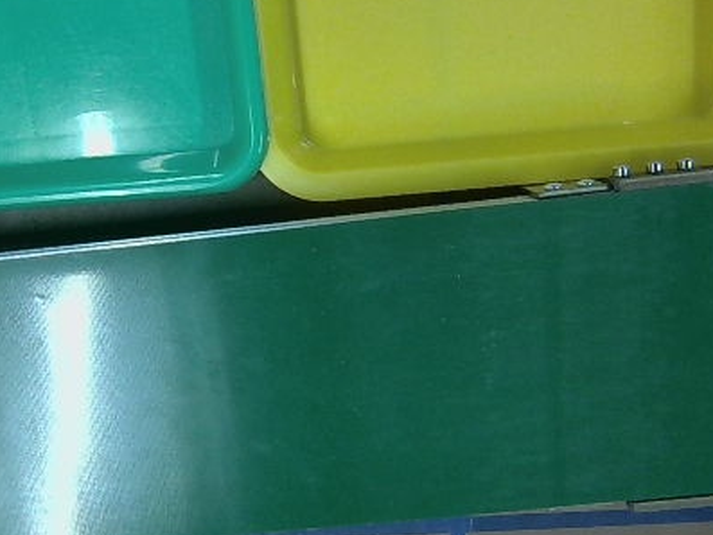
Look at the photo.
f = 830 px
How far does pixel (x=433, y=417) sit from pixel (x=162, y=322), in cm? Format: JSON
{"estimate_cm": 13.6}
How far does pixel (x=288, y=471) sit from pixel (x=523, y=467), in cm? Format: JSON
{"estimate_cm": 11.4}
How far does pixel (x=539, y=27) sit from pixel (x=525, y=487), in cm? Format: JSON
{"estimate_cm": 23.0}
